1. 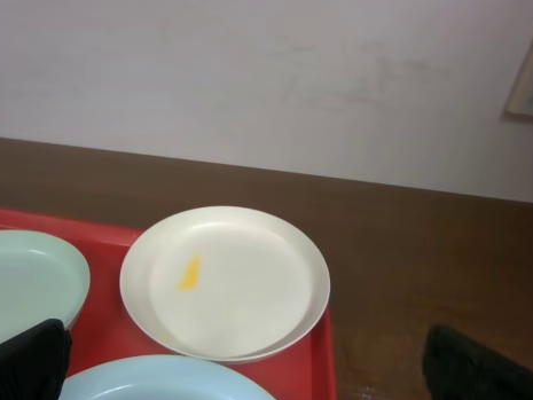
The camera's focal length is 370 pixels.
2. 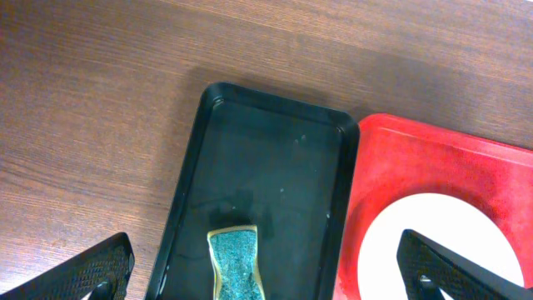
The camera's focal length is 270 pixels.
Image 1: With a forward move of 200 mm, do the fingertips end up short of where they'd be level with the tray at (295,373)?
no
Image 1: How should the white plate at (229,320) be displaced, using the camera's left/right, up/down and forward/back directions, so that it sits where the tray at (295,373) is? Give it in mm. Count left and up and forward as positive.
[-52, -29, -36]
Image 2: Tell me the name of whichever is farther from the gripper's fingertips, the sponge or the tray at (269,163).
tray
